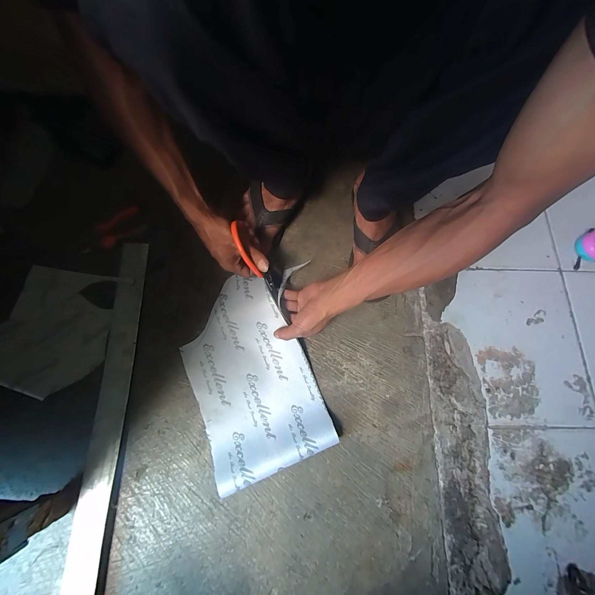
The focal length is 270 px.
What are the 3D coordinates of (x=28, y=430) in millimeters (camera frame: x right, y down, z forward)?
(-434, 214, 428)

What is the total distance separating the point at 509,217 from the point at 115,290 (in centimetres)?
60.1

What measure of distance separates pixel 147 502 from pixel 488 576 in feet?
1.820

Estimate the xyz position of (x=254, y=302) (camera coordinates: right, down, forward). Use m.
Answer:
(-0.079, 0.009, 0.487)

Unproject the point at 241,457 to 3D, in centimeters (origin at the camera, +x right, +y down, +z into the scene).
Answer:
(-9.2, 26.4, 43.8)

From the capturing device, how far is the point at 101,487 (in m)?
0.421

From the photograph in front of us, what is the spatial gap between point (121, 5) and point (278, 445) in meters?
0.513

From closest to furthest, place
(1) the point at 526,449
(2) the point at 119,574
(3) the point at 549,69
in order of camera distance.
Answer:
(3) the point at 549,69
(2) the point at 119,574
(1) the point at 526,449

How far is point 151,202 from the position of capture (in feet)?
1.757

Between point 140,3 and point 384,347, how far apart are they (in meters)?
0.514

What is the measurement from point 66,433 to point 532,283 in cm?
90.3

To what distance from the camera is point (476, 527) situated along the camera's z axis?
438 millimetres

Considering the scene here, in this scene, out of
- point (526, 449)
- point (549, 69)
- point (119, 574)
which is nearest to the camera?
point (549, 69)

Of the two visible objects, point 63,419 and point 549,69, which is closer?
point 549,69

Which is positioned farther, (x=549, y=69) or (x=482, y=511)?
(x=482, y=511)

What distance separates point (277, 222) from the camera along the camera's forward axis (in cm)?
51.7

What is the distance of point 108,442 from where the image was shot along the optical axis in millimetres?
439

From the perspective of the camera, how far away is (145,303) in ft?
1.644

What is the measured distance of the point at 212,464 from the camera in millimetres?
444

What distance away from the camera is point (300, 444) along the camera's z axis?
0.439 metres

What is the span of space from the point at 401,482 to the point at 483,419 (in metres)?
0.184

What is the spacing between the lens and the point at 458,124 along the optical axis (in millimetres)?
276
